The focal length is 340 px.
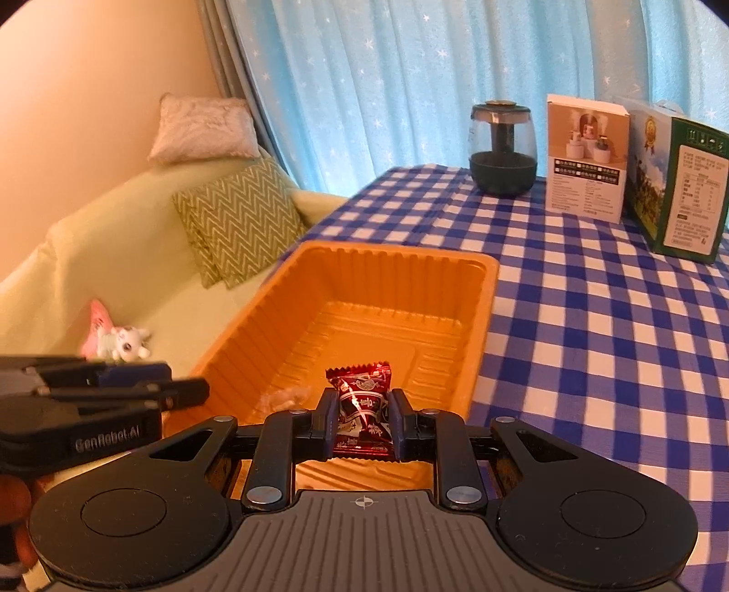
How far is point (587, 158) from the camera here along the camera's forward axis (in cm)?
40.0

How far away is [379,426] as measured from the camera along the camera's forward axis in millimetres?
131

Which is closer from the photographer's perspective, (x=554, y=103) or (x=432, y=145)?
(x=554, y=103)

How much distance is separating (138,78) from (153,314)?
1051mm

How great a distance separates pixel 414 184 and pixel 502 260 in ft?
1.073

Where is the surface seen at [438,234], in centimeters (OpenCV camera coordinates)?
(10.8, -11.6, 47.4)

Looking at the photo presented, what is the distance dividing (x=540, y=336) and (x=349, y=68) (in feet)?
3.393

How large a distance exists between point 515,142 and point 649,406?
48.9 centimetres

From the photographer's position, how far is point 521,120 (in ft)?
1.537

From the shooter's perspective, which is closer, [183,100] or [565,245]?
[565,245]

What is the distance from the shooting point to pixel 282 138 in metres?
1.279

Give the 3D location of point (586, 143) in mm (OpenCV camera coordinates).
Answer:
(337, -261, 386)

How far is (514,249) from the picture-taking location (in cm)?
41.8

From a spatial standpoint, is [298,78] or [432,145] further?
[298,78]

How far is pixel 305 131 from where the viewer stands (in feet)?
4.019

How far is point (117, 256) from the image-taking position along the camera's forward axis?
3.206 feet

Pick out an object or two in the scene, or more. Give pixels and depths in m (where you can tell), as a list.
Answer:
- dark red candy packet [362, 415]: 0.134 m
- orange plastic bin [365, 269]: 0.363 m
- small clear-wrapped snack [285, 399]

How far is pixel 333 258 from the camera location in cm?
37.4
